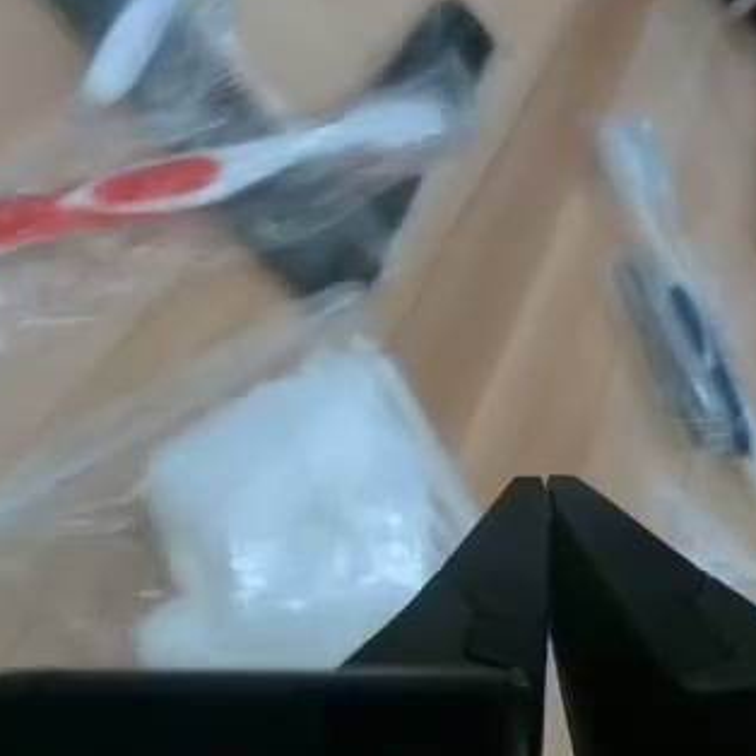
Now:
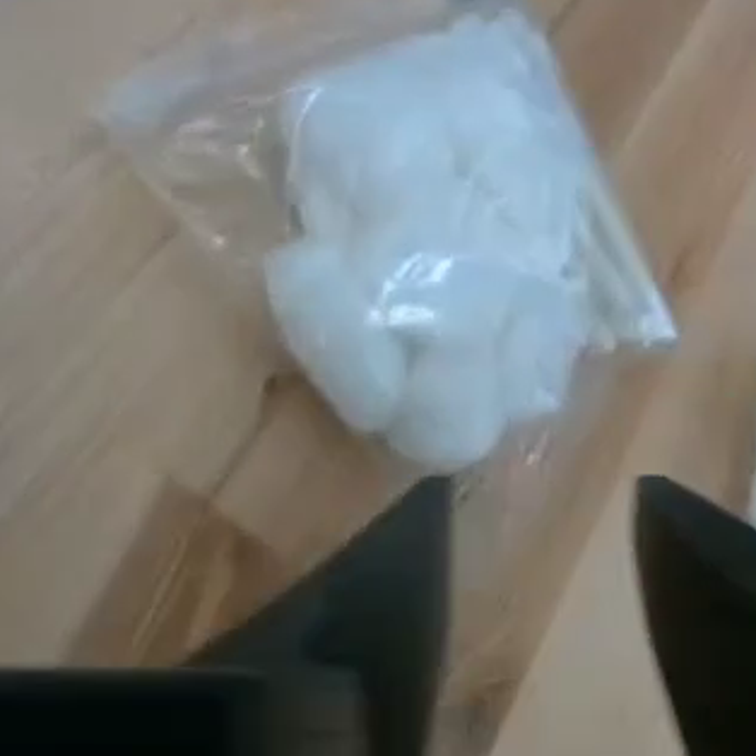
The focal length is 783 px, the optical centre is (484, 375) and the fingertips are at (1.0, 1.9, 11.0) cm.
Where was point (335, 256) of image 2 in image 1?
[203, 614]
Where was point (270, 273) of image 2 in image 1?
[140, 642]
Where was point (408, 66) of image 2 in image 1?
[262, 416]
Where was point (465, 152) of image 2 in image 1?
[323, 489]
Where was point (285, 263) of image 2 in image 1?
[154, 630]
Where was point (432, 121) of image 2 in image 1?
[288, 466]
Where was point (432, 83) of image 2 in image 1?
[286, 428]
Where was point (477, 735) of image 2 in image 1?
out of view
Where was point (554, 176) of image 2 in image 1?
[406, 489]
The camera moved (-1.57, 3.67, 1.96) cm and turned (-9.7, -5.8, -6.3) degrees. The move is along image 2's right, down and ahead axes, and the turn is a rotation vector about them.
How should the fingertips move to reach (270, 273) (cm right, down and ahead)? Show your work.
In image 1: (140, 642)
Lens distortion: small
Without the rotation = (140, 642) rotated by (9.7, 5.8, 6.3) degrees = (224, 462)
Shift in y = 462 − 273 = 189 px
Pixels from centre = 462 − 375 = 87 px
Depth = (focal length × move down − pixels from centre × move ahead) ÷ shift = (783 × 3.67 − 87 × 1.96) ÷ 189 = (2873.61 − 170.52) ÷ 189 = 2703.09 ÷ 189 = 14.3 cm
Right of the camera = (x − centre x) × depth ÷ focal length = (270 − 484) × 14.3 ÷ 783 = -3.9 cm
Down from the camera = (y − centre y) × depth ÷ focal length = (273 − 375) × 14.3 ÷ 783 = -1.9 cm
Offset = (right, down, depth) − fingertips = (-3.9, -1.9, 14.3) − (1.0, 1.9, 11.0) = (-4.9, -3.8, 3.3) cm
Between the fingers? no
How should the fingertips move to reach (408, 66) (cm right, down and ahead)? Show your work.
In image 1: (262, 416)
Lens distortion: small
Without the rotation = (262, 416) rotated by (9.7, 5.8, 6.3) degrees = (348, 264)
Shift in y = 264 − 66 = 198 px
Pixels from centre = 264 − 375 = -111 px
Depth = (focal length × move down − pixels from centre × move ahead) ÷ shift = (783 × 3.67 − (-111) × 1.96) ÷ 198 = (2873.61 − (-217.56)) ÷ 198 = 3091.17 ÷ 198 = 15.6 cm
Right of the camera = (x − centre x) × depth ÷ focal length = (408 − 484) × 15.6 ÷ 783 = -1.5 cm
Down from the camera = (y − centre y) × depth ÷ focal length = (66 − 375) × 15.6 ÷ 783 = -6.2 cm
Offset = (right, down, depth) − fingertips = (-1.5, -6.2, 15.6) − (1.0, 1.9, 11.0) = (-2.5, -8.1, 4.6) cm
Between the fingers? no
